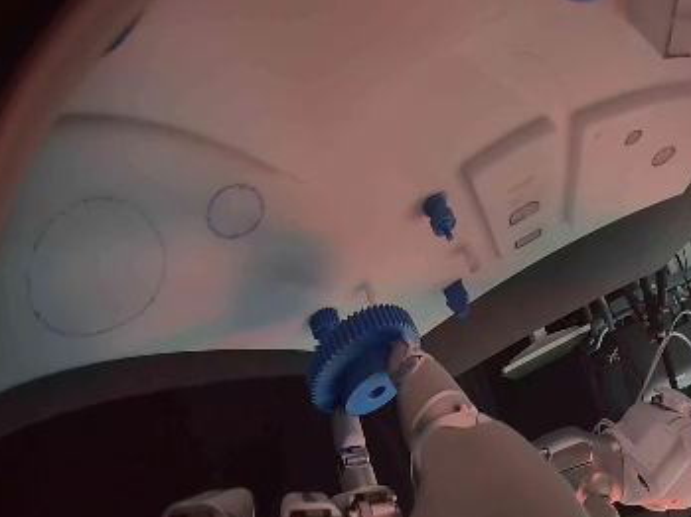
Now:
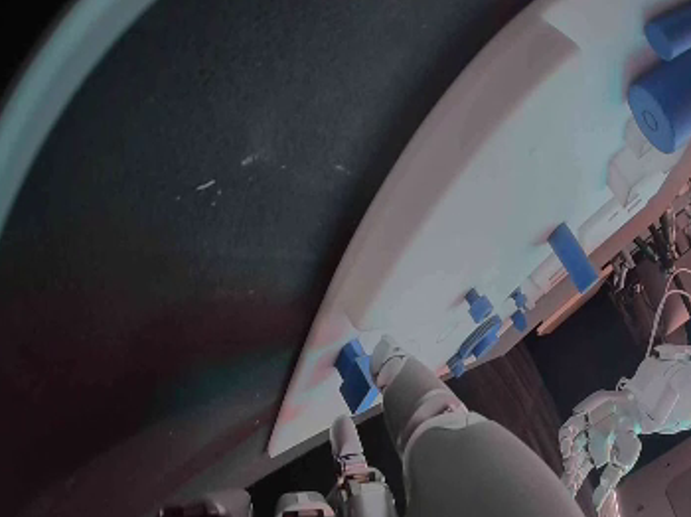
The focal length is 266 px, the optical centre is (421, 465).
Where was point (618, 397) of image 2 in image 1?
[597, 443]
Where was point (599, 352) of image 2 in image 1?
[560, 411]
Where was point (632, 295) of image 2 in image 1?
[604, 363]
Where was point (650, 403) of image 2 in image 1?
[648, 461]
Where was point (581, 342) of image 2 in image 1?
[544, 397]
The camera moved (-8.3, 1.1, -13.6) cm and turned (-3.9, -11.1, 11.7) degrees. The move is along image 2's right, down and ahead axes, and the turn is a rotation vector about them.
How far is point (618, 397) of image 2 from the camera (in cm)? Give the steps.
Match in image 1: (597, 443)
Lens distortion: too large to triangulate
Depth by eye ~ 31.9 cm
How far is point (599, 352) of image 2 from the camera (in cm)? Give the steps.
Match in image 1: (560, 411)
Lens distortion: too large to triangulate
Depth by eye ~ 199.8 cm
